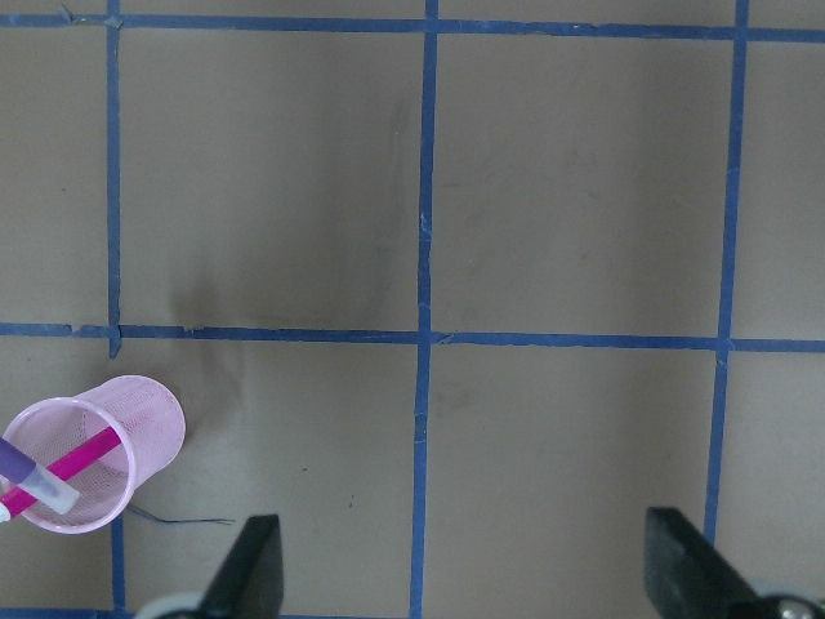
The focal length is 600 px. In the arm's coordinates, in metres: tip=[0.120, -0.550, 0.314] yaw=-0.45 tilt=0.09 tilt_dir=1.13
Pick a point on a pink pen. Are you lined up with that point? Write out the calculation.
Pink pen: pixel (16, 502)
Going straight down, the gripper lands at: (432, 374)
Offset right in the picture ≈ -0.259 m
Offset up in the picture ≈ -0.059 m
Picture right, in the arm's axes = (cos(yaw), sin(yaw)) = (cos(-0.45), sin(-0.45)) = (0.900, -0.435)
Picture up, in the arm's axes = (-sin(yaw), cos(yaw)) = (0.435, 0.900)
Move = offset right · picture right + offset up · picture up = -0.259 · (0.900, -0.435) + (-0.059) · (0.435, 0.900) = (-0.259, 0.060) m
New position = tip + move = (0.120, -0.550) + (-0.259, 0.060) = (-0.139, -0.490) m
Length of the move = √((-0.259)² + 0.060²) = 0.266 m
Lined up (within 0.02 m)? 0.266 ≥ 0.02, so no
